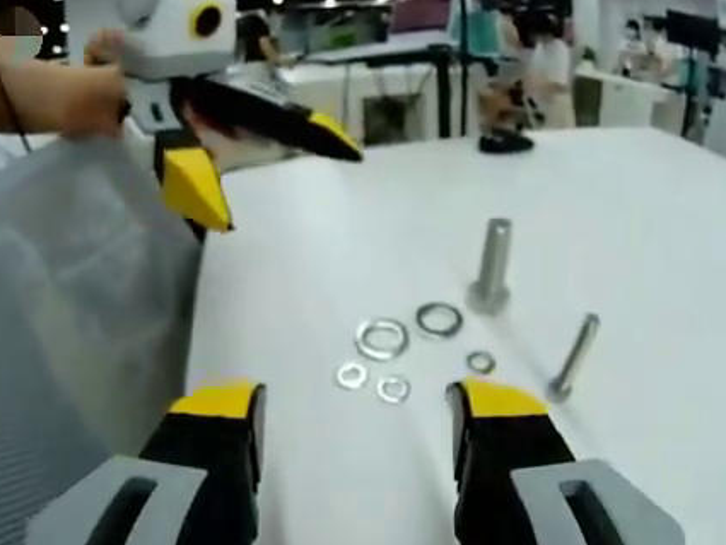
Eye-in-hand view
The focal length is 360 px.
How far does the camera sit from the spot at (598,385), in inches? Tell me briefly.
Roughly 7.2 inches.
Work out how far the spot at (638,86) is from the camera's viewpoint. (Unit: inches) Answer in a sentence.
That's 90.9 inches.
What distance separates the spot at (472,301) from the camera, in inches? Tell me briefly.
Roughly 10.3 inches.
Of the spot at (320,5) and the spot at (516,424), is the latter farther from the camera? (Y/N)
N
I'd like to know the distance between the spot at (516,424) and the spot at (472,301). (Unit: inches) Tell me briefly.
Approximately 7.4 inches.
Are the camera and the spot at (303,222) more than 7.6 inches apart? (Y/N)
Y
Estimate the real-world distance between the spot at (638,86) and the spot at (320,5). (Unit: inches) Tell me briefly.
Approximately 159.4 inches.
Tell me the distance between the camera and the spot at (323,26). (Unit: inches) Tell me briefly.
About 155.9 inches from the camera.
